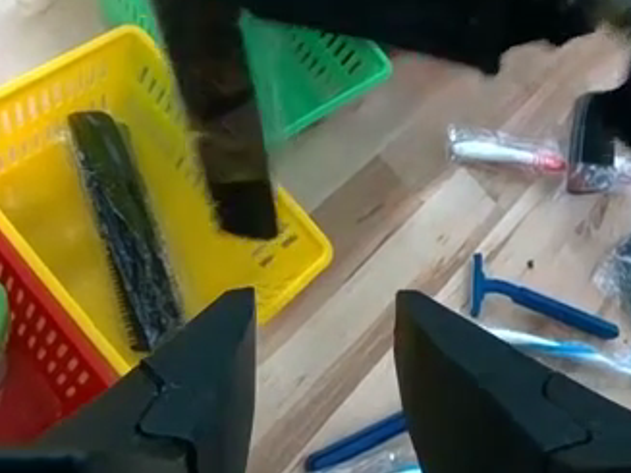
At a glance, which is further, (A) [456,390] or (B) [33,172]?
(B) [33,172]

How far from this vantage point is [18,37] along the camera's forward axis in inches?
13.22

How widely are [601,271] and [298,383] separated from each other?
0.25m

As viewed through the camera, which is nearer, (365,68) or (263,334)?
(263,334)

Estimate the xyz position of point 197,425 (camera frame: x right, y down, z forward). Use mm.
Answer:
(-12, 19, 62)

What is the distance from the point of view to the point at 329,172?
1.281ft

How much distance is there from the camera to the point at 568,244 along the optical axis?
1.489 feet

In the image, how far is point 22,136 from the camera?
29.1 cm

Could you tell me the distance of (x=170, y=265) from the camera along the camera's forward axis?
1.059 feet

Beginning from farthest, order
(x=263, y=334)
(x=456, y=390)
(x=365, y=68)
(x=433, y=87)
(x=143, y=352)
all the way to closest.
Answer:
(x=433, y=87) > (x=365, y=68) > (x=263, y=334) > (x=143, y=352) > (x=456, y=390)

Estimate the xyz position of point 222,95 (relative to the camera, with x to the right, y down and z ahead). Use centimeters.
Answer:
(-2.8, -4.1, 18.2)

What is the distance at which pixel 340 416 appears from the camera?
33.6 centimetres

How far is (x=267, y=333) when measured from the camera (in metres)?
0.34

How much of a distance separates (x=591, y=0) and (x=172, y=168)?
237mm

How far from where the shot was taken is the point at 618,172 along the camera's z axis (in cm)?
49.6

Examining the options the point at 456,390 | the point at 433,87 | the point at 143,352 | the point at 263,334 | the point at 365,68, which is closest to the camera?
the point at 456,390

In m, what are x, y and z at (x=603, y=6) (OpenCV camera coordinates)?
(0.066, -0.053, 0.148)

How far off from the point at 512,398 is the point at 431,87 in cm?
41.0

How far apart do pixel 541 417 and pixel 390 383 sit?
0.30 metres

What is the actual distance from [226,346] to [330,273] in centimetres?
28.4

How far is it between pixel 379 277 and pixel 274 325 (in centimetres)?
7.5

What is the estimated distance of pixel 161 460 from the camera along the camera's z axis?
0.165ft

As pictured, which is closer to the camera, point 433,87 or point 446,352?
point 446,352
